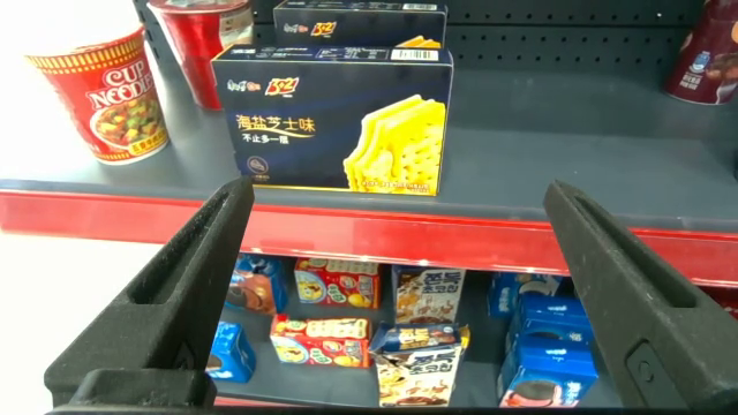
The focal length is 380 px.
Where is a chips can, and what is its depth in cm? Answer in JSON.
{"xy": [98, 75], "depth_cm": 30.9}
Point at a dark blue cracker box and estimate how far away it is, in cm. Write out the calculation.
Pixel: (339, 23)
Opposite edges: (274, 22), (445, 25)
Apparent size = sqrt((445 - 274)**2 + (25 - 22)**2) = 171 px
True size ~ 16.9 cm
Distance from the camera = focal length * true size / apparent size = 380 * 16.9 / 171 = 37.6 cm
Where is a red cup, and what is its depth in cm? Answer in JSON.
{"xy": [205, 24], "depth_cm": 38.8}
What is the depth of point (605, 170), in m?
0.34
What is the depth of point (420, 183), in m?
0.32
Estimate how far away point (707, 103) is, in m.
0.42
